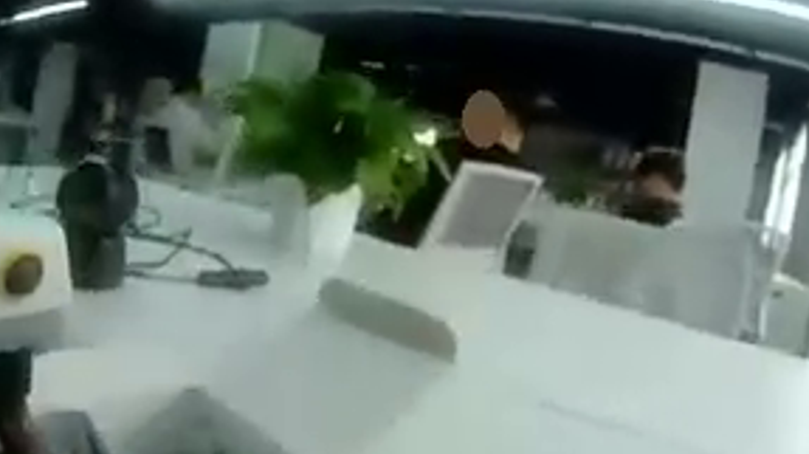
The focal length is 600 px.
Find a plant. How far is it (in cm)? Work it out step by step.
Position in the image: (328, 128)
Edges: (320, 200), (338, 71)
Apparent size = sqrt((338 - 320)^2 + (200 - 71)^2) = 130 px
Physical size: about 20.1 cm
Depth = focal length * physical size / apparent size = 600 * 20.1 / 130 = 92.8 cm
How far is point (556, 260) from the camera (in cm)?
122.2
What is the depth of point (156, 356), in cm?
23.1
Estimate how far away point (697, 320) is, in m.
1.096
